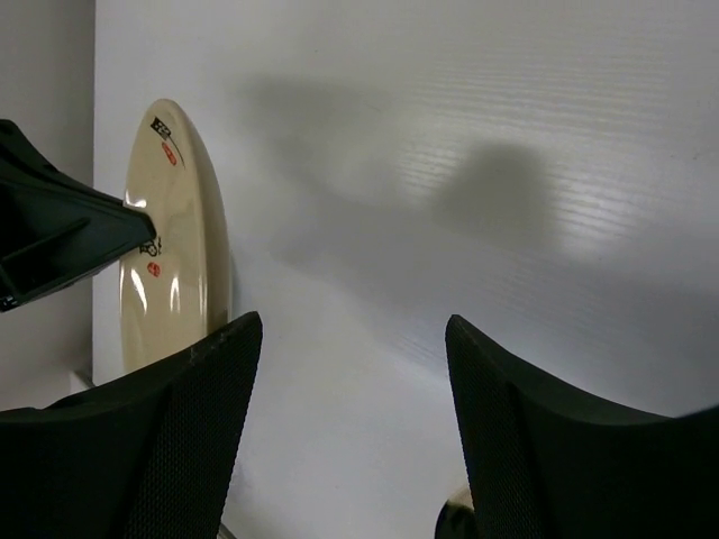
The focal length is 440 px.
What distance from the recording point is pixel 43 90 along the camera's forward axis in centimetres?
58.8

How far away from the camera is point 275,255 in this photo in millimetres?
397

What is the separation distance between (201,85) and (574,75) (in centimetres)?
35.0

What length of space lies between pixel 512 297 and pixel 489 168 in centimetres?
7.9

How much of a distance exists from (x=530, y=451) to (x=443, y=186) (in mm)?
234

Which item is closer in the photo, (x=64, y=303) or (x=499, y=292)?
(x=499, y=292)

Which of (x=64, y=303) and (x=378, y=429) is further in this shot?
(x=64, y=303)

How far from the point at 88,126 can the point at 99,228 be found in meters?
0.525

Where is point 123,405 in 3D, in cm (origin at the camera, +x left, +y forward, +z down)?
(4.1, 7.3, 2.3)

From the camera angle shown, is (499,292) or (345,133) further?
(345,133)

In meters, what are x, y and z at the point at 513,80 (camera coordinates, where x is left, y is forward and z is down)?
(-0.083, 0.253, -0.107)

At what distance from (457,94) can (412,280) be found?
4.92 inches

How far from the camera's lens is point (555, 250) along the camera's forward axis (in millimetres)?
251

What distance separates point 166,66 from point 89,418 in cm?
50.2

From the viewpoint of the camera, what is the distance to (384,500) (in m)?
0.352

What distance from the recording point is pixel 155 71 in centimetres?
48.4

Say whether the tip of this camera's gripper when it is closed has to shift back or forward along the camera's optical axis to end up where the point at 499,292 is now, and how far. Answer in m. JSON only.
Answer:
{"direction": "forward", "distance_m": 0.124}

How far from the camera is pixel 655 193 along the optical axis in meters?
0.218

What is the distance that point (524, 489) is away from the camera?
0.074 metres

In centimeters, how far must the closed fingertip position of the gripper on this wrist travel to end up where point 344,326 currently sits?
20.9

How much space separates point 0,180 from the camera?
8.65 inches

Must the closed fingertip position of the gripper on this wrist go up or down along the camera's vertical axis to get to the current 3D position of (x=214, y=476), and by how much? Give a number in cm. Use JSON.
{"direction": "down", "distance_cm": 3.2}

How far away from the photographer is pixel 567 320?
0.251 meters

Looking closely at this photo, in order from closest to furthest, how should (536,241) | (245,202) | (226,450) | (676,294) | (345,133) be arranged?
(226,450) → (676,294) → (536,241) → (345,133) → (245,202)

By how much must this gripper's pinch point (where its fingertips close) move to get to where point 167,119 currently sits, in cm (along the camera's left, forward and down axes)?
(7.8, 3.4, -8.0)

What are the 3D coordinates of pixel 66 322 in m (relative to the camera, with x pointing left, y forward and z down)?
(0.492, 0.709, 0.092)

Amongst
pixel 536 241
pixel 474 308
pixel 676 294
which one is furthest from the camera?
pixel 474 308
